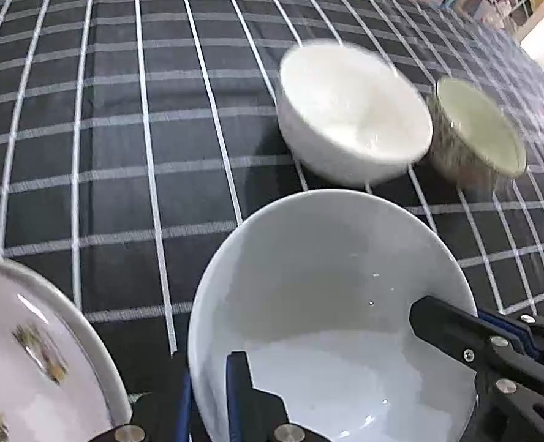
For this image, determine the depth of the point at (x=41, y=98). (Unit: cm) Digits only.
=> 24.3
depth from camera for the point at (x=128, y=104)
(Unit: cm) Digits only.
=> 25.8
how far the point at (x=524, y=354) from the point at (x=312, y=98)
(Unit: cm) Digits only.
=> 21.7
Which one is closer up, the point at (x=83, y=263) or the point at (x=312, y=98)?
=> point at (x=83, y=263)
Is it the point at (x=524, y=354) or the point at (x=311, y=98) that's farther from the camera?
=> point at (x=311, y=98)
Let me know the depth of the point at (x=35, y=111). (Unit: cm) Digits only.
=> 23.6
